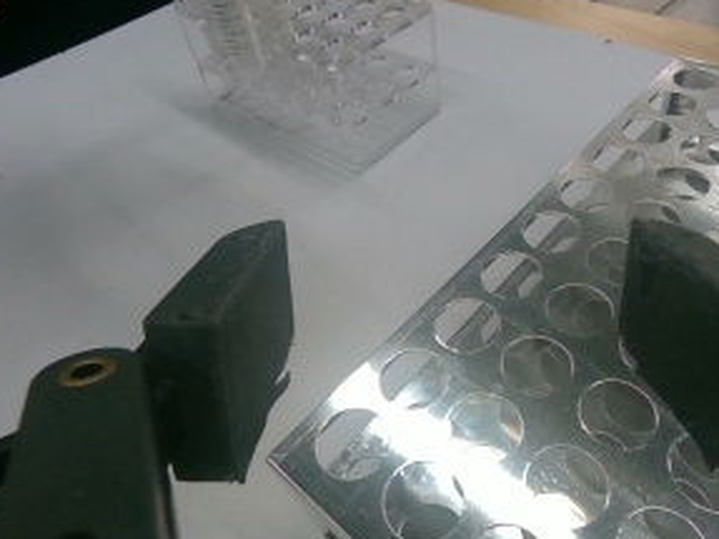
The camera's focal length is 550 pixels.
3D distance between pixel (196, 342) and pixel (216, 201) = 0.273 m
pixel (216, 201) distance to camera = 0.335 m
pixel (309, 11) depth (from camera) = 0.335 m
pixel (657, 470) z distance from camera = 0.121 m
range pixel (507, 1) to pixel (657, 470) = 0.495 m
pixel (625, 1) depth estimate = 1.869 m
